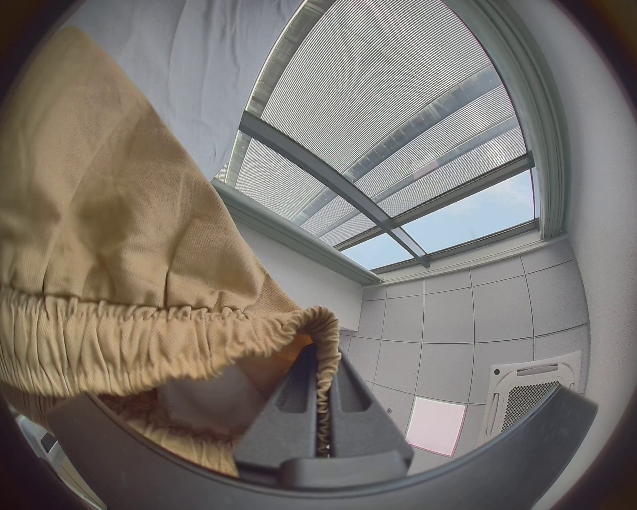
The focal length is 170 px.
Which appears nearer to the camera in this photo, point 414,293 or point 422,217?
point 422,217

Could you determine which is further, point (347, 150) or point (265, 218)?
point (265, 218)

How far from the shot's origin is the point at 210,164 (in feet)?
3.099

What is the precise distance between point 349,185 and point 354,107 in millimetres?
656

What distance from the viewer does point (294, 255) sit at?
2322 millimetres

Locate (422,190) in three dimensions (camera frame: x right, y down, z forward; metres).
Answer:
(0.915, -0.567, 1.320)

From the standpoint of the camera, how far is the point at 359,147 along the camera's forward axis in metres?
1.141

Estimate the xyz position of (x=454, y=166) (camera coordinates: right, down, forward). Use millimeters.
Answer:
(1048, -681, 1012)

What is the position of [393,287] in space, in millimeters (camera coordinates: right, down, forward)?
(1153, 498, 2490)

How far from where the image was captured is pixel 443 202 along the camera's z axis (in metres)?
1.259

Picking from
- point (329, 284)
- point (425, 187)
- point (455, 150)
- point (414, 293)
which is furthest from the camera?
point (329, 284)

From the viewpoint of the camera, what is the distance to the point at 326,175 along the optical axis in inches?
52.15

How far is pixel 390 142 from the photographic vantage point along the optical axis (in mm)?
1041

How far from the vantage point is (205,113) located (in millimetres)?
524

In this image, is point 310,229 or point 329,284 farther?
point 329,284

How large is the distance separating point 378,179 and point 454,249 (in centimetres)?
142.3

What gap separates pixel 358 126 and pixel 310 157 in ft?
1.462

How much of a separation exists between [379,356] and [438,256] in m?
1.592

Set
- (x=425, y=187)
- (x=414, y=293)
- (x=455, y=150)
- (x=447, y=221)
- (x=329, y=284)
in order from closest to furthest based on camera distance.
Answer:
(x=455, y=150), (x=425, y=187), (x=447, y=221), (x=414, y=293), (x=329, y=284)

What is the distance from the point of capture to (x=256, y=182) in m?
1.529

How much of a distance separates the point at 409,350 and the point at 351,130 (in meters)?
2.369

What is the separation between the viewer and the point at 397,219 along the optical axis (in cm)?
166.0

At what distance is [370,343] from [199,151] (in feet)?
9.397
